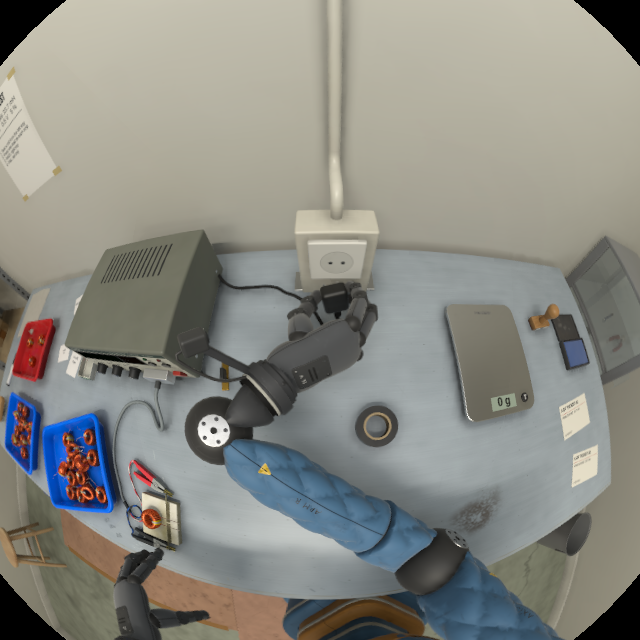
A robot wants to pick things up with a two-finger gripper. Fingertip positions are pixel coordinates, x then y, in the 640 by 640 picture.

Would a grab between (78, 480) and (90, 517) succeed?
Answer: Yes

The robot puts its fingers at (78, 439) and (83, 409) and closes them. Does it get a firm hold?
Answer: Yes

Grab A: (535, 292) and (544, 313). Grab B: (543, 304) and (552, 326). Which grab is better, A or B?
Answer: B

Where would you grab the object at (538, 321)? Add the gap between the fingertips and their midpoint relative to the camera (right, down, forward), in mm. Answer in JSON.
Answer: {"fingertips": [[544, 305], [553, 325]], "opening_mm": 50, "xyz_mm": [494, -10, 369]}

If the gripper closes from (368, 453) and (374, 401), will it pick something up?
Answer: Yes

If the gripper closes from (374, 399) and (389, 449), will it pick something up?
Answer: Yes

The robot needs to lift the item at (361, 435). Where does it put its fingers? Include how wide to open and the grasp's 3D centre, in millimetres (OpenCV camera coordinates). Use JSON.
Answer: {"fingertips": [[368, 400], [381, 452]], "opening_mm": 84, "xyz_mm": [82, 159, 337]}

